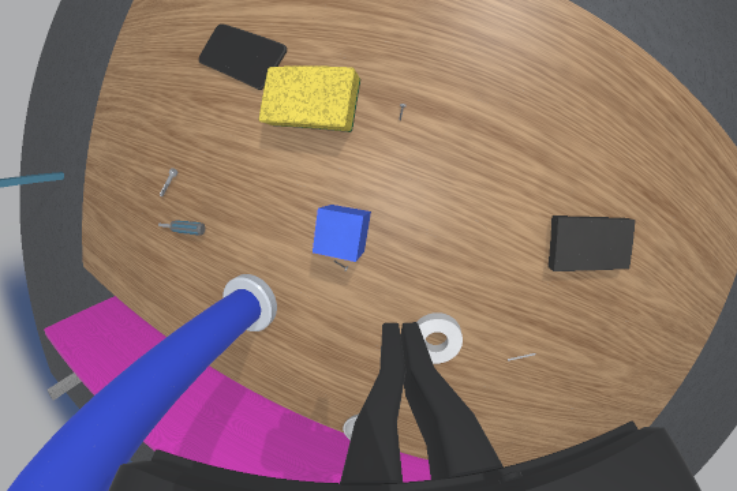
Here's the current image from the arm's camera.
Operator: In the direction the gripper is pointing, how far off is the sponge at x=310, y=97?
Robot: about 275 millimetres
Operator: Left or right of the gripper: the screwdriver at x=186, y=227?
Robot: left
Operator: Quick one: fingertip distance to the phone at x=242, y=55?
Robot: about 438 millimetres
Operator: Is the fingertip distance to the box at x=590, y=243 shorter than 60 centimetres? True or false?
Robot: true
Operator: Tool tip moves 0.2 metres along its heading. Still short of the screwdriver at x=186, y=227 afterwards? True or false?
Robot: true
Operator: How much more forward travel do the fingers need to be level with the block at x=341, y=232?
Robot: about 220 millimetres
